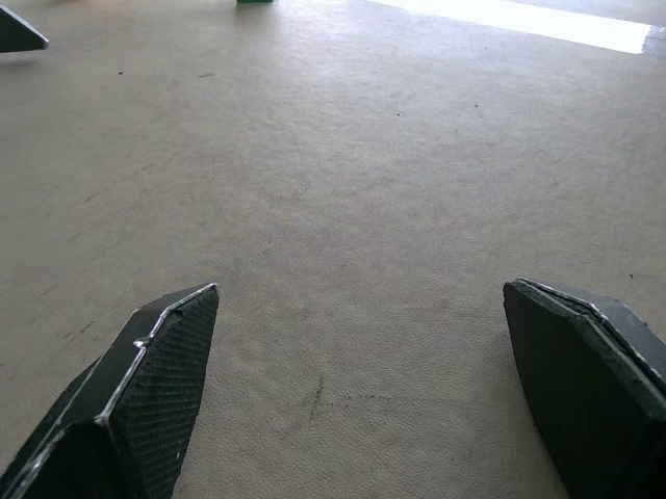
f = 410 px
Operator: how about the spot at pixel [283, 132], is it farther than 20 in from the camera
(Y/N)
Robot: N
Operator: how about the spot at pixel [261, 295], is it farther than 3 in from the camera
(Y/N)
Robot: Y
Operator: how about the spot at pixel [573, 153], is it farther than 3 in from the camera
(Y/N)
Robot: Y
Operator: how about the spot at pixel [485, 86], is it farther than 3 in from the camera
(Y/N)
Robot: Y
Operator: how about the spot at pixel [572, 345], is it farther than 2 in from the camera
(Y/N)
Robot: Y
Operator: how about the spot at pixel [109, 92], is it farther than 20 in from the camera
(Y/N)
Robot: N
